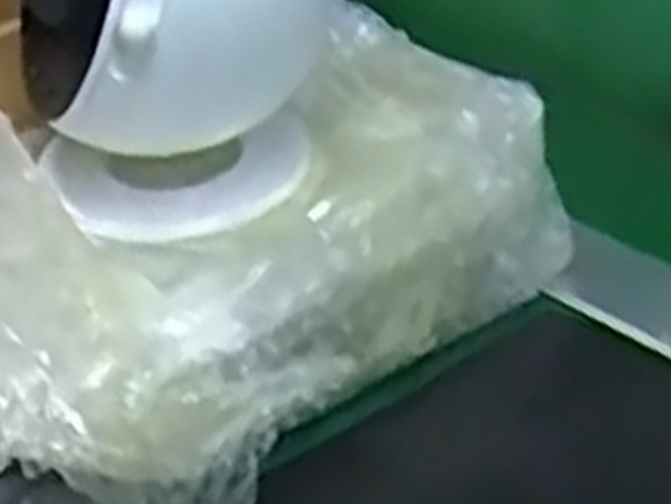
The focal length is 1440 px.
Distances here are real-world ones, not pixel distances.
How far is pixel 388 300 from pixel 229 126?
2.66 inches

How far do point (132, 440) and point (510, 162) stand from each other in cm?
15.7

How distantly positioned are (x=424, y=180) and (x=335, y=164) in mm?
47

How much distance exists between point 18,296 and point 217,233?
80 millimetres

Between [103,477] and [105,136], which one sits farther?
[105,136]

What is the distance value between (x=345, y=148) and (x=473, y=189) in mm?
48

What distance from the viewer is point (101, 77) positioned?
15.05 inches

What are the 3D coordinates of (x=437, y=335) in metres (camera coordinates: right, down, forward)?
(0.031, 0.025, 0.439)

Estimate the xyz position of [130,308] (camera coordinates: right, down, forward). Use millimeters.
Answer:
(-56, 15, 392)

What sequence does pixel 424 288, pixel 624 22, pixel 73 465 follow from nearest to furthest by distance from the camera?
pixel 73 465
pixel 424 288
pixel 624 22

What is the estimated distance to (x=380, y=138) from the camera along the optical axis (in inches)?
17.35

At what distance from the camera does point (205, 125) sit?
403 millimetres

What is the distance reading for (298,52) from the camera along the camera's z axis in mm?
416

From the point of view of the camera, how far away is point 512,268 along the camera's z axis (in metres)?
0.450

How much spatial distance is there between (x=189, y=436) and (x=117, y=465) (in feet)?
0.064

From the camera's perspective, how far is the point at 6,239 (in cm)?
37.0

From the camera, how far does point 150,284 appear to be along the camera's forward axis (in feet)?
1.356

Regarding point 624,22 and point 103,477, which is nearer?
point 103,477

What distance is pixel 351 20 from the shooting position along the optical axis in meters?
0.488

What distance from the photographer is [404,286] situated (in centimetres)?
41.8

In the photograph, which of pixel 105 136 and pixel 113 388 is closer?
pixel 113 388

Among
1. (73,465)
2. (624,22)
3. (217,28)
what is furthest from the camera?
(624,22)

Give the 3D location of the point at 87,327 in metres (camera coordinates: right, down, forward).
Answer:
(-0.063, 0.019, 0.363)
